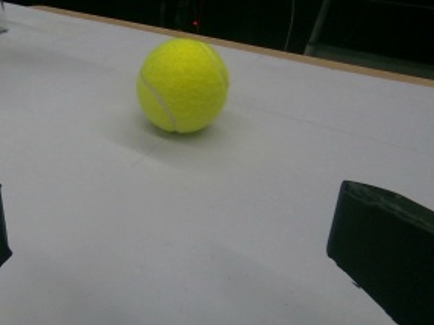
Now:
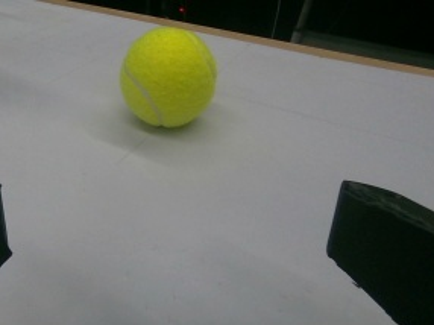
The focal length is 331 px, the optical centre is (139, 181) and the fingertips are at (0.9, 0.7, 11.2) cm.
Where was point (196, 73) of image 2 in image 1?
[209, 82]
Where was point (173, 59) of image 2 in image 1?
[188, 68]
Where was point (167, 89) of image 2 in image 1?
[182, 96]
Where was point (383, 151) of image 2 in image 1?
[389, 158]
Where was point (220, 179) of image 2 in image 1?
[231, 183]
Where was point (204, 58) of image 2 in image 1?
[217, 68]
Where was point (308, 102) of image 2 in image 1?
[318, 111]
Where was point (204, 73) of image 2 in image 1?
[216, 82]
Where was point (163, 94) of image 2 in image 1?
[177, 101]
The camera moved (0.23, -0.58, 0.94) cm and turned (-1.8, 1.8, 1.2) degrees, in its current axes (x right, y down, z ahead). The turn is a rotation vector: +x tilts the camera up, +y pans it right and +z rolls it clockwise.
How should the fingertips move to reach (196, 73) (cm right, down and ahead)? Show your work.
Match in image 1: (209, 82)
Lens distortion: small
With the camera's turn undone = (209, 82) rotated by (1.8, -1.8, -1.2) degrees = (197, 70)
Parallax in y = 70 - 73 = -3 px, too small to triangulate
Depth by eye ≈ 20.2 cm
Right of the camera = (x - centre x) × depth / focal length = (196 - 139) × 20.2 / 331 = 3.5 cm
Down from the camera = (y - centre y) × depth / focal length = (73 - 181) × 20.2 / 331 = -6.6 cm
Offset = (right, down, depth) - fingertips = (3.5, -6.6, 20.2) - (0.9, 0.7, 11.2) = (2.6, -7.3, 9.0) cm
Is that point where the fingertips would close? no
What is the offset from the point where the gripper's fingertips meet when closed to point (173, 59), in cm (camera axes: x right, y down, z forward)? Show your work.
Match in image 1: (188, 68)
Lens distortion: small
With the camera's turn undone = (188, 68) rotated by (1.8, -1.8, -1.2) degrees = (175, 56)
Parallax in y = 56 - 59 = -3 px, too small to triangulate
Depth by eye ≈ 19.7 cm
Right of the camera = (x - centre x) × depth / focal length = (173 - 139) × 19.7 / 331 = 2.0 cm
Down from the camera = (y - centre y) × depth / focal length = (59 - 181) × 19.7 / 331 = -7.3 cm
Offset = (right, down, depth) - fingertips = (2.0, -7.3, 19.7) - (0.9, 0.7, 11.2) = (1.1, -8.0, 8.5) cm
Is that point where the fingertips would close? no
